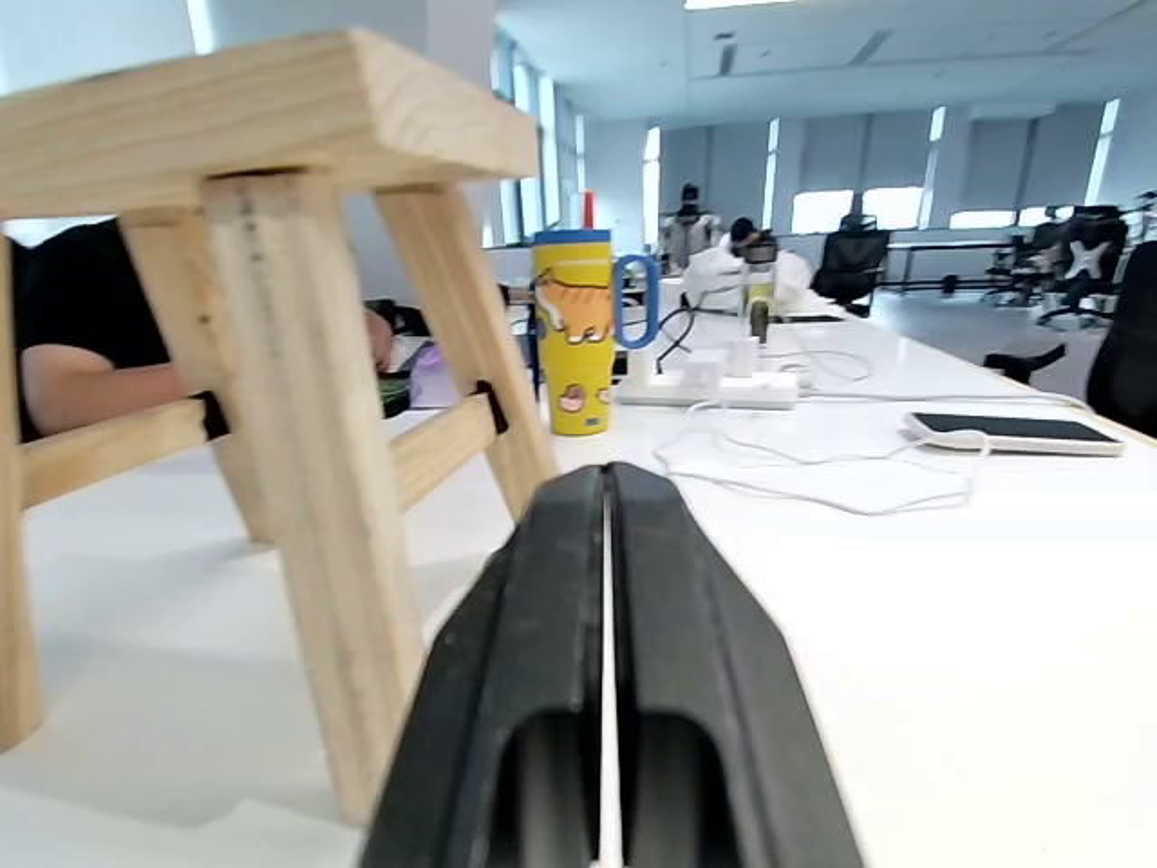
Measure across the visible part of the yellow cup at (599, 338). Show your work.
Real size: about 19.8 cm
Edge pixels: (592, 230), (606, 427)
Apparent size = sqrt((606 - 592)^2 + (427 - 230)^2) = 197 px
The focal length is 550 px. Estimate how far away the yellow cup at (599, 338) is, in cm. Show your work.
Distance = focal length * real size / apparent size = 550 * 19.8 / 197 = 55.3 cm
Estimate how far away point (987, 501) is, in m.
0.400
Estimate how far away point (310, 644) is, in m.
0.162
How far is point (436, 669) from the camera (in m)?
0.062
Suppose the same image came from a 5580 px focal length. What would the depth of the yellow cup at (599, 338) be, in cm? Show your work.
Distance = focal length * real size / apparent size = 5580 * 19.8 / 197 = 560.8 cm
